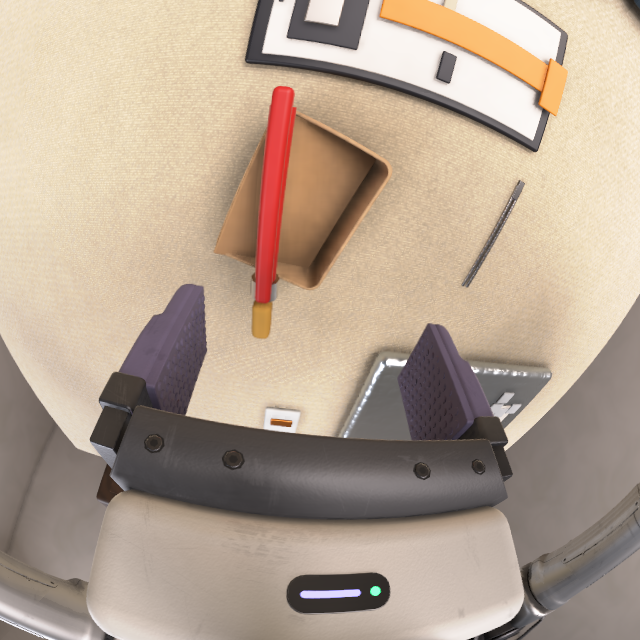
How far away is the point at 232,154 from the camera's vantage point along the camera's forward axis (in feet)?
0.737

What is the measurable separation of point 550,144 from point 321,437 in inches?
13.49

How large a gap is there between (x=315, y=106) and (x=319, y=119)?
0.012m

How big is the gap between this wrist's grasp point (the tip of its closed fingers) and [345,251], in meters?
0.176

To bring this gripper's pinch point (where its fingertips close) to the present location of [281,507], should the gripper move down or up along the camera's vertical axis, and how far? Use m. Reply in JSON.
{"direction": "down", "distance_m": 0.029}

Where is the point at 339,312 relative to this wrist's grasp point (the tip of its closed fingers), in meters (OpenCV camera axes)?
(0.025, -0.016, 0.203)

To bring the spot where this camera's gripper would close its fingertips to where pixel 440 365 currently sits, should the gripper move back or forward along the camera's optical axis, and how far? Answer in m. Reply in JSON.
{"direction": "back", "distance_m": 0.021}

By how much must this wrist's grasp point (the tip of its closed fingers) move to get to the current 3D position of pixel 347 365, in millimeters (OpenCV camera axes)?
(39, 52, 258)

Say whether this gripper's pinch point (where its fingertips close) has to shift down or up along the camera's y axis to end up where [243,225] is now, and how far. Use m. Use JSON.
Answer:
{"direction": "up", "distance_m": 0.078}

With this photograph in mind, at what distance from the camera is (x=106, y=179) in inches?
8.77

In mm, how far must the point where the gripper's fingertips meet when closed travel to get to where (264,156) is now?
116

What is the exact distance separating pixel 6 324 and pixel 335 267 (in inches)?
23.03

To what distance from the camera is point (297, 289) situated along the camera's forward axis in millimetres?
314

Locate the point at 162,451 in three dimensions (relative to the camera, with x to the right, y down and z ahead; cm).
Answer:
(-3.3, 2.8, 5.3)

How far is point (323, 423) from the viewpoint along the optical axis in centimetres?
47.6

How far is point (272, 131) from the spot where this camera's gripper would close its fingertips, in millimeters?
116

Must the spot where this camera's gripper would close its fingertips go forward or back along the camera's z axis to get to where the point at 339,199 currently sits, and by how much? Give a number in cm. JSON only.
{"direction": "forward", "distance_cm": 9.5}

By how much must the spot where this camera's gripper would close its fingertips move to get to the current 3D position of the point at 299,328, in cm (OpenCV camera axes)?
(-2.0, 0.2, 21.6)

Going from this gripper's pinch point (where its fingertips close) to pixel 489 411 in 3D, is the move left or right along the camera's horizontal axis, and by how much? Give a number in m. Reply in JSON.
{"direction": "right", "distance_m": 0.062}

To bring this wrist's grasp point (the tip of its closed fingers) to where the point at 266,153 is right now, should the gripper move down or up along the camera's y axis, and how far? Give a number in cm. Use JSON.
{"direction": "up", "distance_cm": 10.3}
